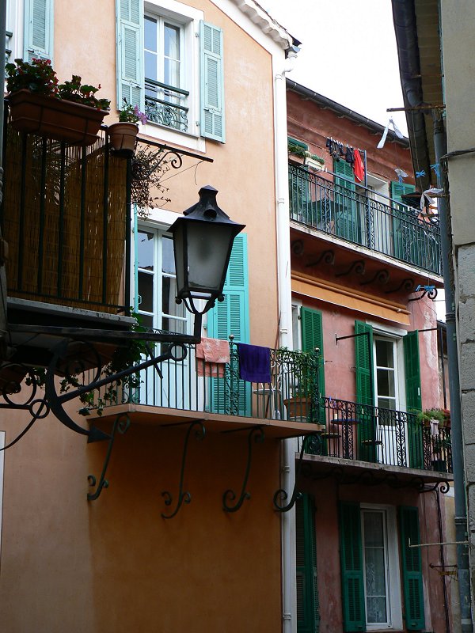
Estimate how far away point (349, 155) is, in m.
19.539
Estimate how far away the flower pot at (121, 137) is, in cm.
694.9
